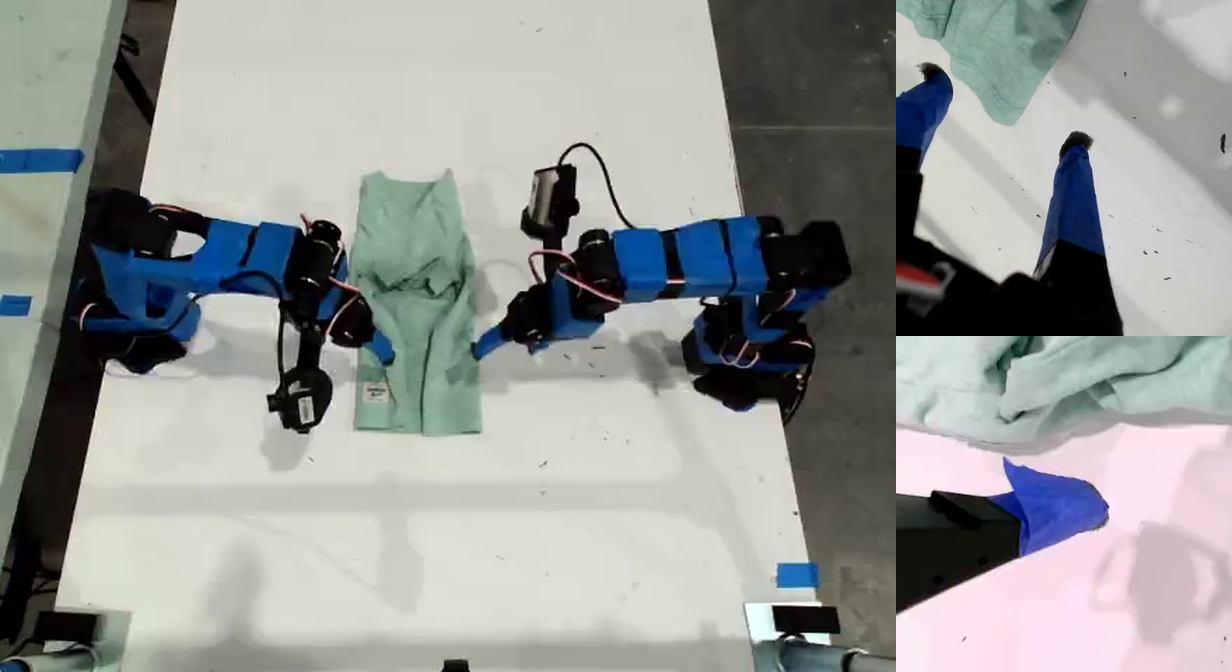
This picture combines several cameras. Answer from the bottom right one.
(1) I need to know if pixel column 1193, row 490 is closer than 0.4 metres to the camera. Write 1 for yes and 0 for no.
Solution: 1
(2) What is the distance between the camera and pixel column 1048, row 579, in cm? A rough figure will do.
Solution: Somewhere near 24 centimetres.
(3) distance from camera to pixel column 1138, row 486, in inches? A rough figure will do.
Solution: It's about 8 inches away.
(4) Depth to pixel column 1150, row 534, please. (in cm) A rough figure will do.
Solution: 20 centimetres, roughly.
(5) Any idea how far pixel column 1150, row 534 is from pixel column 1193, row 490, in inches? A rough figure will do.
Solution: Somewhere around 1 inch.
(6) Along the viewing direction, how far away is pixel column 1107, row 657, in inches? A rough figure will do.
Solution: Roughly 8 inches from the viewpoint.
